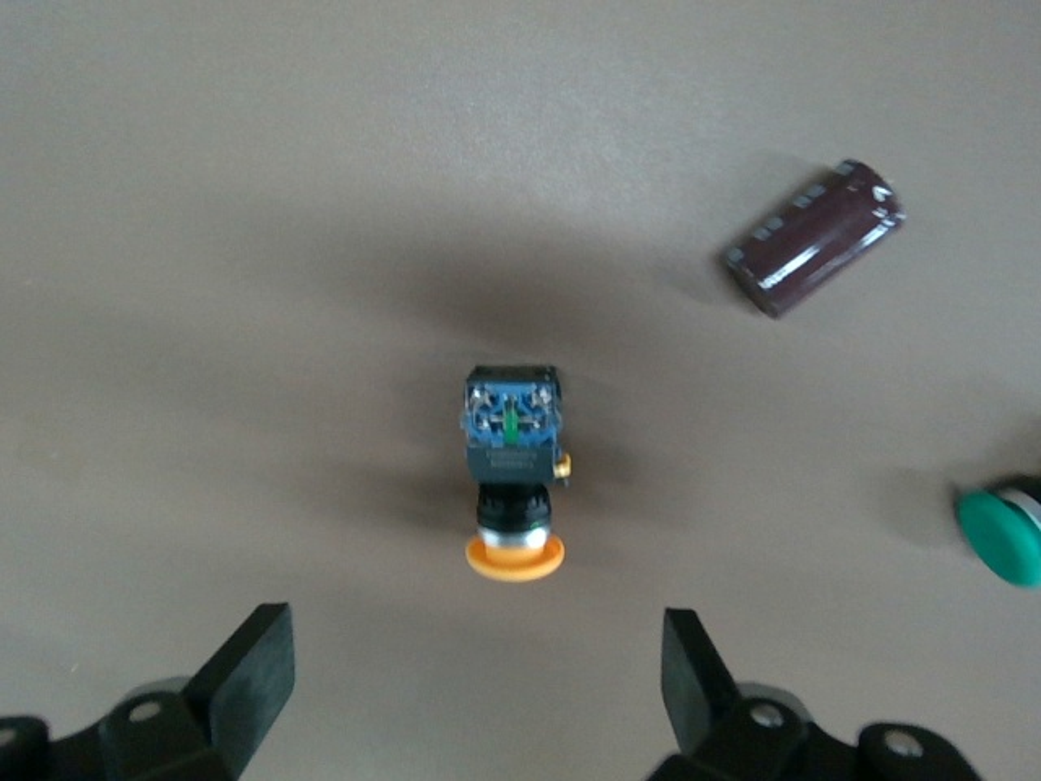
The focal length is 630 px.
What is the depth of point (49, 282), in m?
0.25
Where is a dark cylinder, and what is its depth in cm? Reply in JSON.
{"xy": [848, 210], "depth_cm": 20.4}
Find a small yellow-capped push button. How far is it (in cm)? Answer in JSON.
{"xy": [511, 565], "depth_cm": 24.2}
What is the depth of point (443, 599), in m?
0.28
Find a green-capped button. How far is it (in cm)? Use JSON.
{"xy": [1002, 536], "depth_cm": 23.8}
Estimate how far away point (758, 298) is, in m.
0.22
